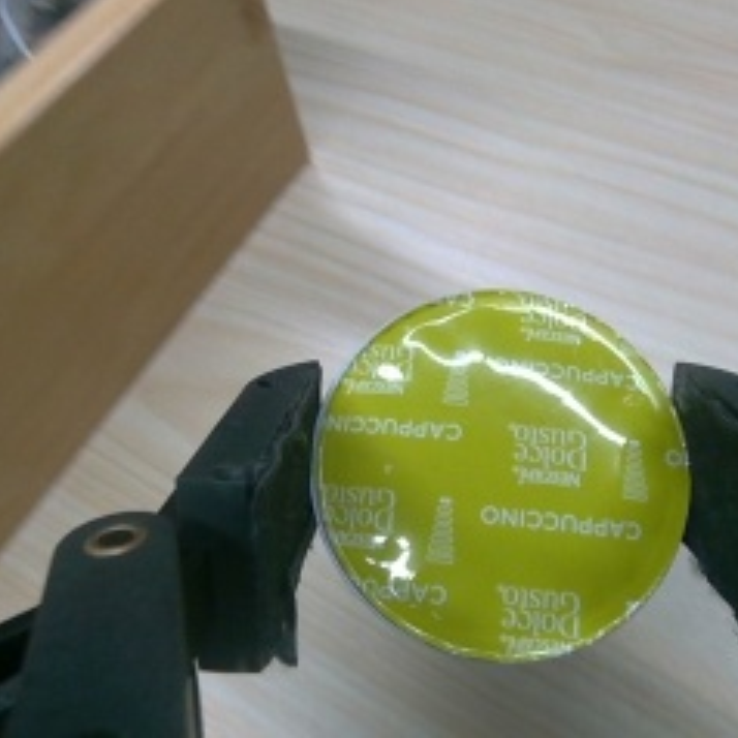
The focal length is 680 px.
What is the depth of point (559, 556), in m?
0.078
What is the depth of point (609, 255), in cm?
19.2
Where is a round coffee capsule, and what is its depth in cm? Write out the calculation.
Position in the image: (503, 460)
Endpoints: (369, 344), (634, 609)
Span in pixels = √((634 - 369)² + (609 - 344)²) = 375 px
True span ≈ 4.5 cm
Distance from the camera = focal length · true span / span in pixels = 680 · 4.5 / 375 = 8.2 cm
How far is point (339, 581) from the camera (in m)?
0.153
